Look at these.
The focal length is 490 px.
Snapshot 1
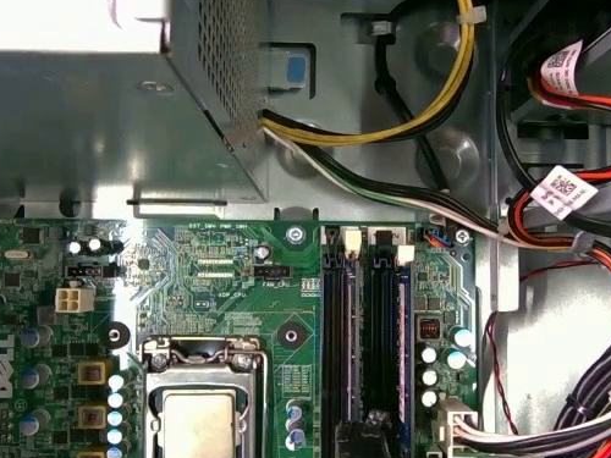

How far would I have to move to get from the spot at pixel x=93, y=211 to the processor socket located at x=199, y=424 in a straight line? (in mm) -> 103 mm
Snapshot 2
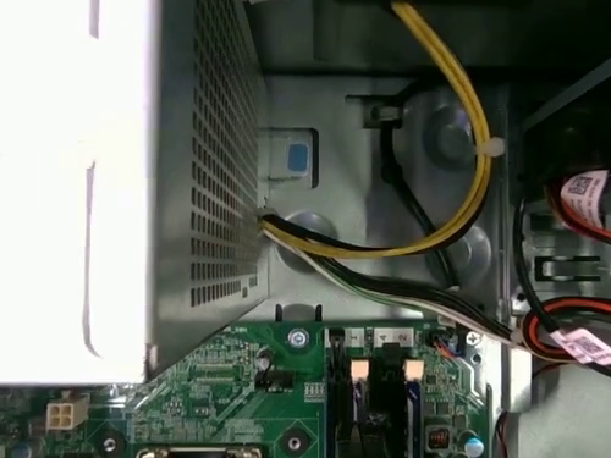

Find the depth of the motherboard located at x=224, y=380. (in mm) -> 198 mm
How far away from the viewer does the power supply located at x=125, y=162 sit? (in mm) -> 61 mm
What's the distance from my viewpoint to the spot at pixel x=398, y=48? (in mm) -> 188 mm
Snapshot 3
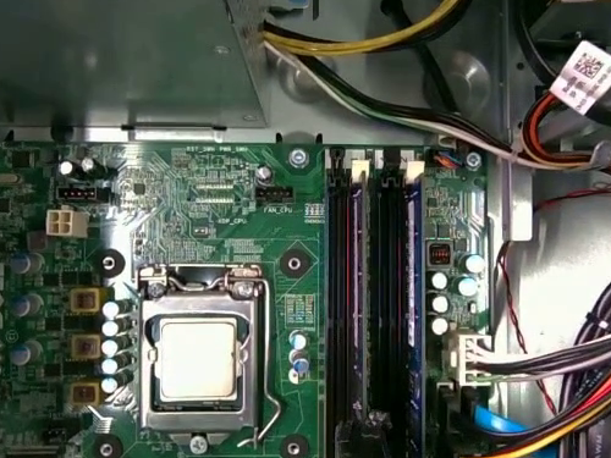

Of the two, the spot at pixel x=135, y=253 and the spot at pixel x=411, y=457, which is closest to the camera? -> the spot at pixel x=411, y=457
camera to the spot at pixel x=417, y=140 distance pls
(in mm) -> 207 mm
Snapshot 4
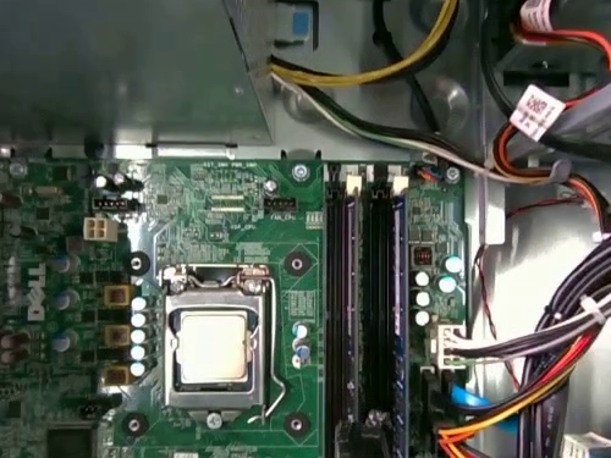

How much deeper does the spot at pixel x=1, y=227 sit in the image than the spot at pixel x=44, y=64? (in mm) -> 83 mm
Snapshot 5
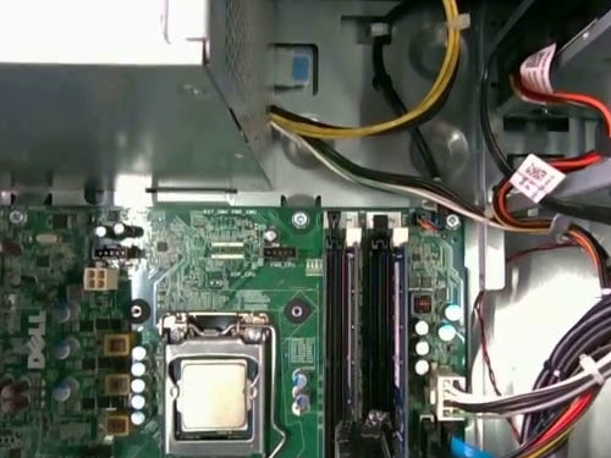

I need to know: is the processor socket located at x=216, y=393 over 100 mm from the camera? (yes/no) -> yes
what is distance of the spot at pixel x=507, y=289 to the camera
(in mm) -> 242 mm
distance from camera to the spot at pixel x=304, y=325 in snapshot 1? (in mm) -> 208 mm
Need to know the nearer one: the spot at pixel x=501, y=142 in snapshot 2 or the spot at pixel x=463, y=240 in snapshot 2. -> the spot at pixel x=501, y=142 in snapshot 2
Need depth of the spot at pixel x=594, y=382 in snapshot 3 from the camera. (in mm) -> 145 mm
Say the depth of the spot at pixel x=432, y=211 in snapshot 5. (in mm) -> 229 mm
